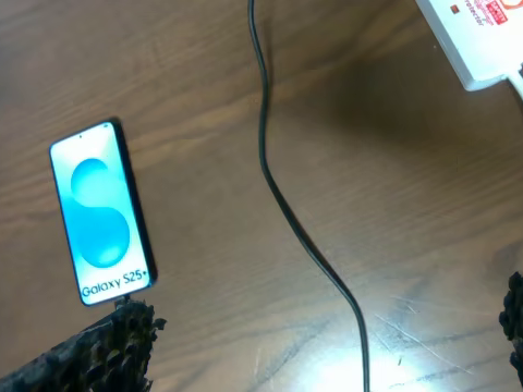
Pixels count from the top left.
(1) The phone — real length? Use centimetres.
Solution: 15.5 cm
